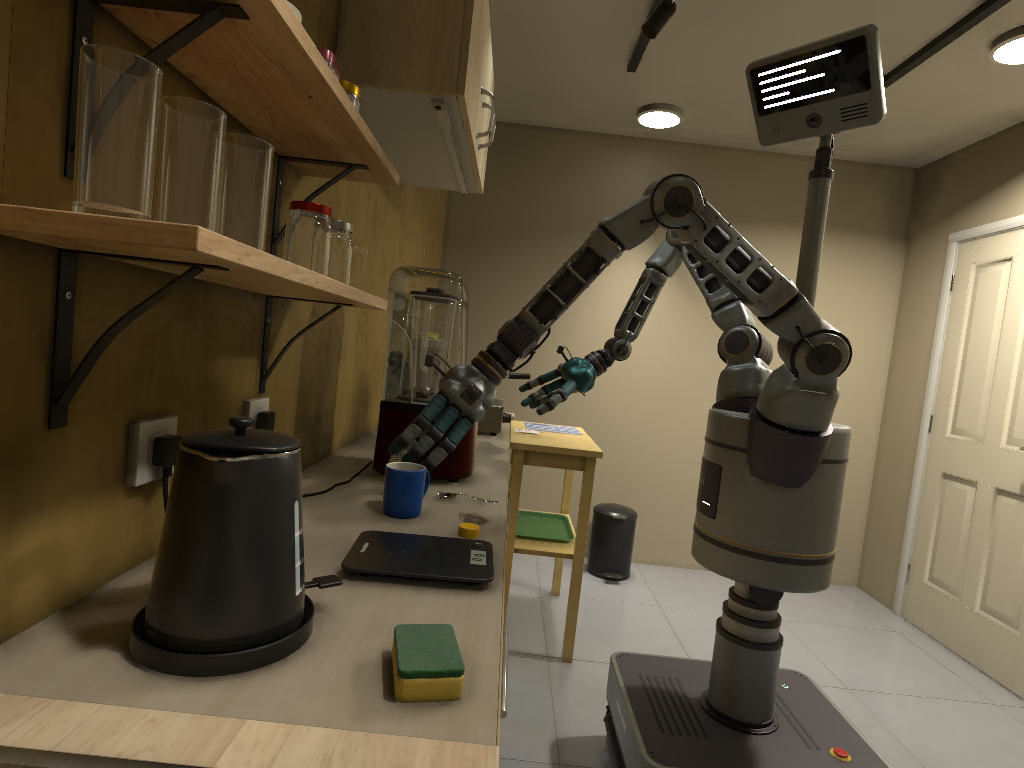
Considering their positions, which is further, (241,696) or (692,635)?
(692,635)

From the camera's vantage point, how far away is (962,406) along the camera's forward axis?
286.3cm

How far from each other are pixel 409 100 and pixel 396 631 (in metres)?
1.221

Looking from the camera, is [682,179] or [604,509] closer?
[682,179]

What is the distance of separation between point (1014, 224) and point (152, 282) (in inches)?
133.91

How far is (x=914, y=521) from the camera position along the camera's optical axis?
3089 mm

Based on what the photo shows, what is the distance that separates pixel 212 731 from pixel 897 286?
3.955 metres

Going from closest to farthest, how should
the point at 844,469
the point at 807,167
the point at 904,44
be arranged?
the point at 844,469, the point at 904,44, the point at 807,167

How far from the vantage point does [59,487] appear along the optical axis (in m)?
0.633

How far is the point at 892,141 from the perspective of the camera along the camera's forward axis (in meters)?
3.054

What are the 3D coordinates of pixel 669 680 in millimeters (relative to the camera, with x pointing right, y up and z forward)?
(464, -874, 1713)

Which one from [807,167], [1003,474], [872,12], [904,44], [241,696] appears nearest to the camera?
[241,696]

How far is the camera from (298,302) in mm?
1264

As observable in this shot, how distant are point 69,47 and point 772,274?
1.213 m

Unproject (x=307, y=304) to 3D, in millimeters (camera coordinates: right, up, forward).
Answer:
(-464, 180, 1319)

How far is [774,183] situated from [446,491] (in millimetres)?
2986

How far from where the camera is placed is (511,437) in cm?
232.6

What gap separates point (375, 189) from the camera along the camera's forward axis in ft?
5.880

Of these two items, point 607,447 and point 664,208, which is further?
point 607,447

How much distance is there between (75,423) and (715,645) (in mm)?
1563

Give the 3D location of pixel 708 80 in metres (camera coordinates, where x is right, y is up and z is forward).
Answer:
(0.887, 1.371, 2.626)

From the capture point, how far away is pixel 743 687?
151.6 cm

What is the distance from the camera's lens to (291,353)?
1256 mm
